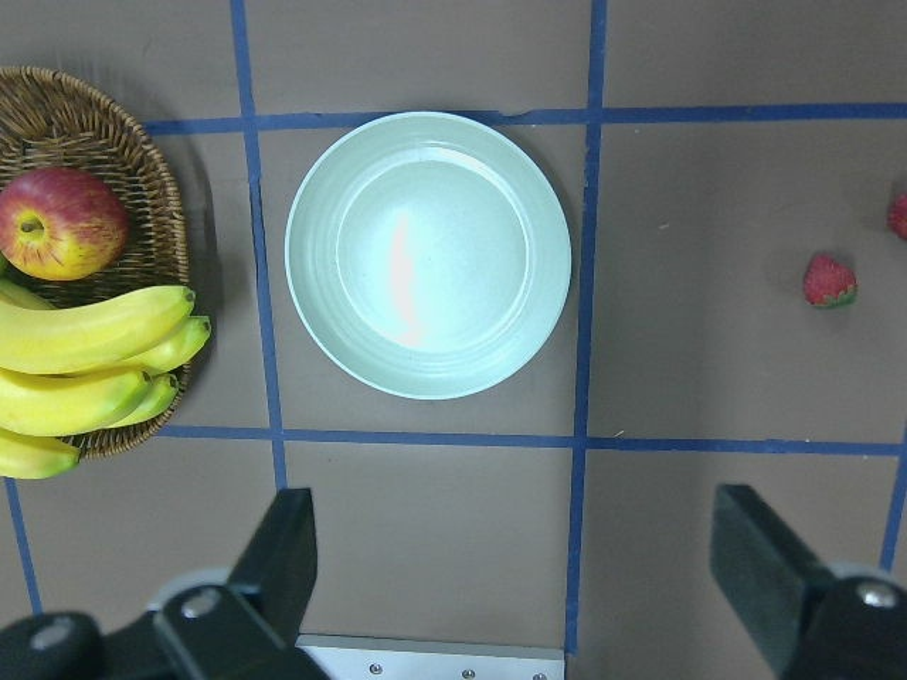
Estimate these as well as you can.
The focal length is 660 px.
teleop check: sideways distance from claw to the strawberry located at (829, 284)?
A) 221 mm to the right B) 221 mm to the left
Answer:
A
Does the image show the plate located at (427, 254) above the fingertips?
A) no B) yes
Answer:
B
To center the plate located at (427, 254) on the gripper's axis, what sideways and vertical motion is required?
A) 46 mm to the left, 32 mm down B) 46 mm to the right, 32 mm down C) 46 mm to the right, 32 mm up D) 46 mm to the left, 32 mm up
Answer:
D
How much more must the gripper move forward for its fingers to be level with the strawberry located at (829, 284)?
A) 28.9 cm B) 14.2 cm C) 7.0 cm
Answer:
A
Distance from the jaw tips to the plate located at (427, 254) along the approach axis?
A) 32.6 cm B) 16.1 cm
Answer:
A
